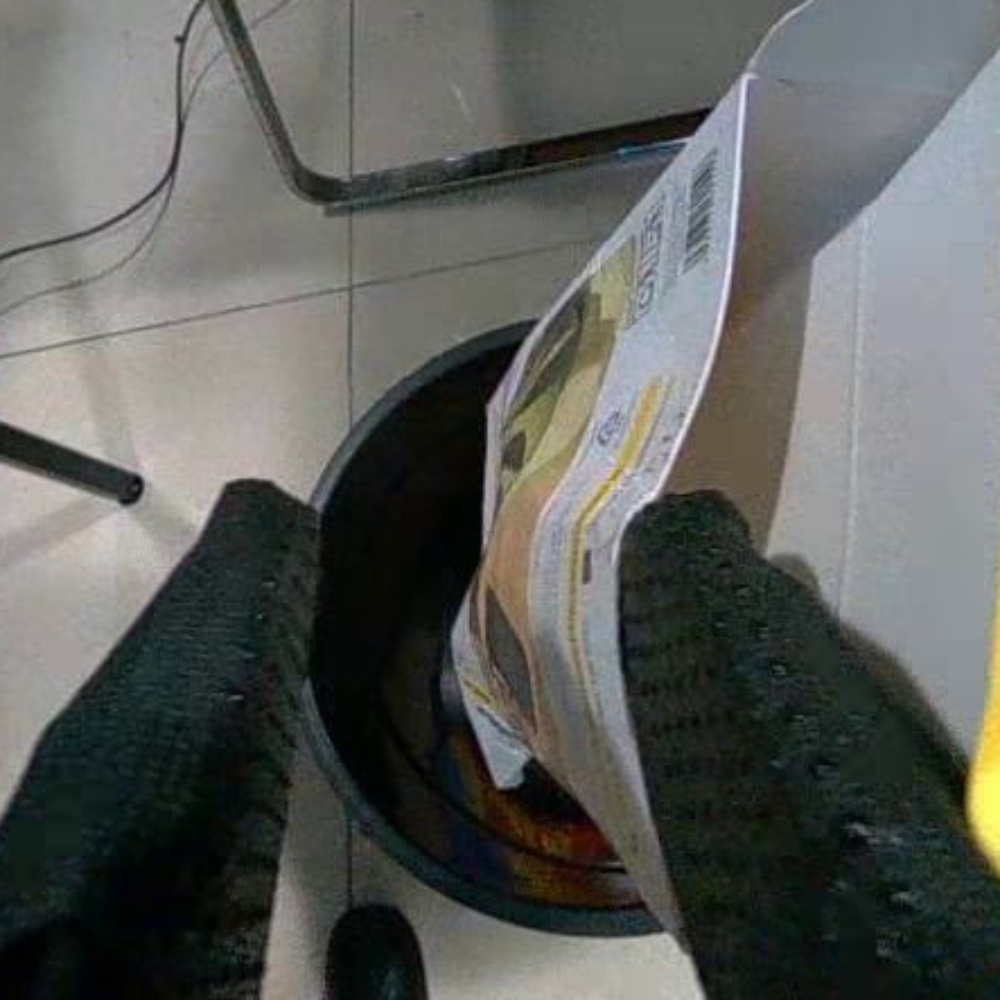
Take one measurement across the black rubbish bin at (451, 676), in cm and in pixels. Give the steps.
Real span ≈ 21.7 cm
Endpoints: (392, 389), (502, 920)
Span in pixels = √((502 − 392)² + (920 − 389)²) = 542 px
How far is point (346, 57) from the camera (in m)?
0.811
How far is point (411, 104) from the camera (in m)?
0.772
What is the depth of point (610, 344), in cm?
15.6
